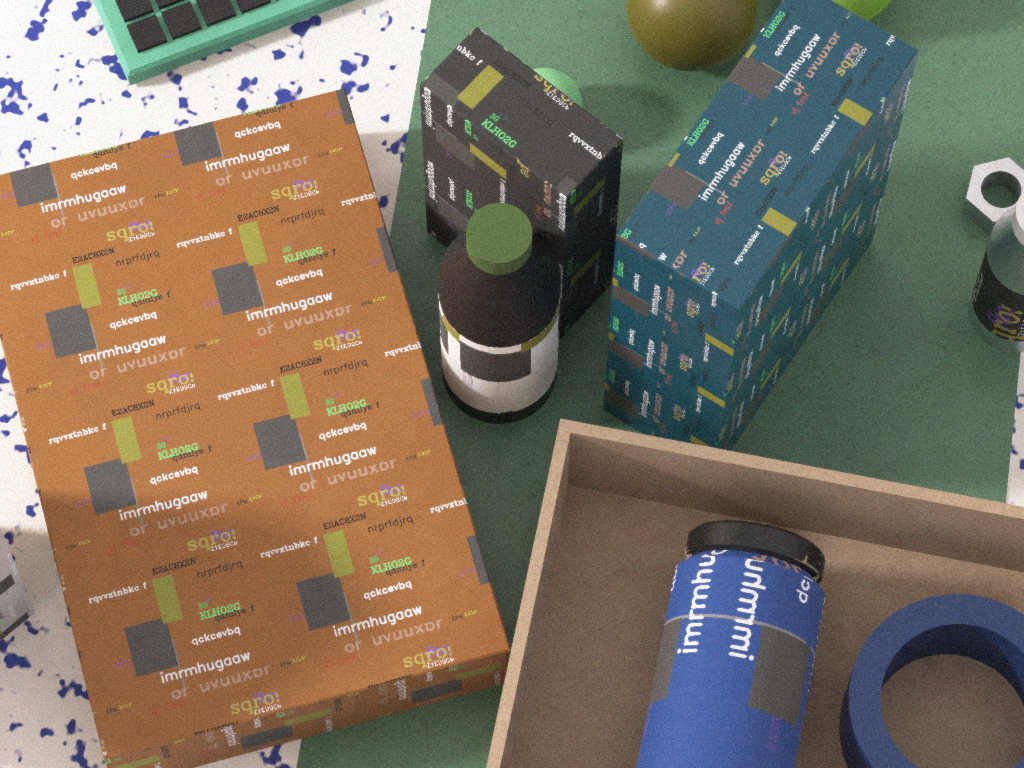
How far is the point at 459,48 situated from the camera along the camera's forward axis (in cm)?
159.5

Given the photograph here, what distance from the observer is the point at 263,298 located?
1672 millimetres

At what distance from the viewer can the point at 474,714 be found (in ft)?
5.414

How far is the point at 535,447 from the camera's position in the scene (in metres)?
1.701

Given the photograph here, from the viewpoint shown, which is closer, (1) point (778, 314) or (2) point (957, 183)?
(1) point (778, 314)

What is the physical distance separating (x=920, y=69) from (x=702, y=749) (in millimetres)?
409

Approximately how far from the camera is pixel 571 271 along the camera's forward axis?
1655mm

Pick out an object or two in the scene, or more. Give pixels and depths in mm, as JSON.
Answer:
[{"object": "bottle", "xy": [499, 316], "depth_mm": 1590}, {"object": "nut", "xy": [987, 178], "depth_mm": 1742}]

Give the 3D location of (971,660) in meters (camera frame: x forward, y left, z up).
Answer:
(1.658, -0.221, -0.133)

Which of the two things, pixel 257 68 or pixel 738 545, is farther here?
pixel 257 68

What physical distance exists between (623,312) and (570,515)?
0.142 meters

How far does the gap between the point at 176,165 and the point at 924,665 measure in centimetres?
43.9

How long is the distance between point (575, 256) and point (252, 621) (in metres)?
0.231

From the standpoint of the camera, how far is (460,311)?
159.6 cm

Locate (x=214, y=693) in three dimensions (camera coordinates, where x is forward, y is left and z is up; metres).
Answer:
(1.599, 0.138, -0.143)

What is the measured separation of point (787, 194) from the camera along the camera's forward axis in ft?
4.982

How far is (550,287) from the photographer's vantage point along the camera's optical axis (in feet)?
5.242
